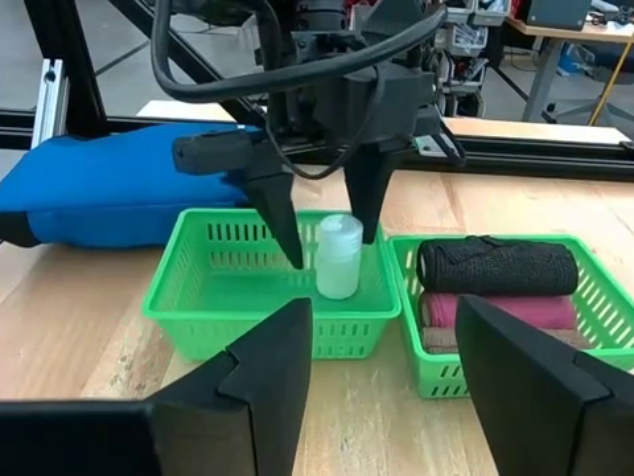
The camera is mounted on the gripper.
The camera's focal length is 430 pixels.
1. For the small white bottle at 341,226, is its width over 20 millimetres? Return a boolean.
true
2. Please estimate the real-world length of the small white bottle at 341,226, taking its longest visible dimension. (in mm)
65 millimetres
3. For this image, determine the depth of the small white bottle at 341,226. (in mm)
305 millimetres
